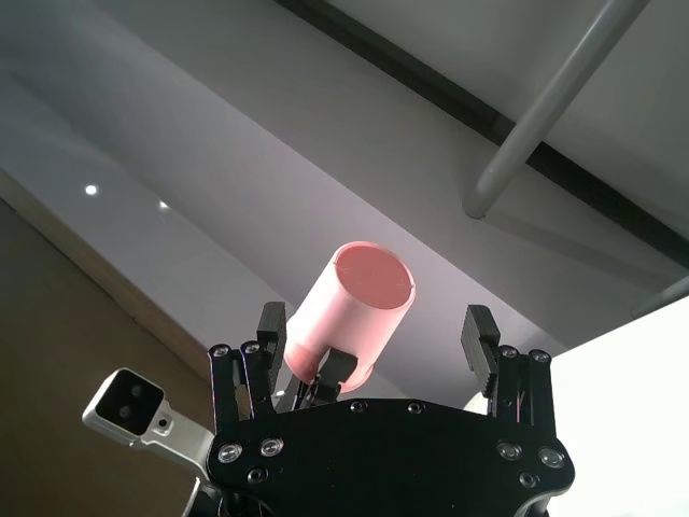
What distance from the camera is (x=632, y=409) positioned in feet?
1.228

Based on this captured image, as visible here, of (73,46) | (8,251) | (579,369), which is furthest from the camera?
(8,251)

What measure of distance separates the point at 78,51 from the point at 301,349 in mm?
1146

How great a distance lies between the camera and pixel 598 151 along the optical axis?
807 millimetres

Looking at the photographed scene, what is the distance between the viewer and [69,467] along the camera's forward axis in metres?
0.963

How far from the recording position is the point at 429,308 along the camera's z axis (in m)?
0.832

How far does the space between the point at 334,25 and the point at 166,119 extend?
0.470 meters

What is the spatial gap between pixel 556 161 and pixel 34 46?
4.538 ft

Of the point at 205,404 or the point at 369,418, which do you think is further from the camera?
the point at 205,404

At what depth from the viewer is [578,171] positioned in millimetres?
881

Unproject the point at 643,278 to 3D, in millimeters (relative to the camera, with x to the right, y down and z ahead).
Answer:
(571, 29, 809)

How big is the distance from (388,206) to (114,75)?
75.6cm

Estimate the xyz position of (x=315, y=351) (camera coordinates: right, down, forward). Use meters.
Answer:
(-0.019, 0.055, 0.264)

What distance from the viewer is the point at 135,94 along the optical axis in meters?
1.001

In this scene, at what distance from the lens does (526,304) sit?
70.3 cm

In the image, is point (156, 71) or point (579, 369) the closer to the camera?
point (579, 369)

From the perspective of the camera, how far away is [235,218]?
108.1cm

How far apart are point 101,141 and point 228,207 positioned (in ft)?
1.839

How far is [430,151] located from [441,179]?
79 mm

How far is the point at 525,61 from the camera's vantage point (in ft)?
2.590

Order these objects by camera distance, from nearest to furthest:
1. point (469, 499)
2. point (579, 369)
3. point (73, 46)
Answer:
point (469, 499) < point (579, 369) < point (73, 46)

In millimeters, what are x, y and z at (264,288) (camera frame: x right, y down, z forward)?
(-232, 70, 1193)

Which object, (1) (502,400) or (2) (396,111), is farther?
(2) (396,111)
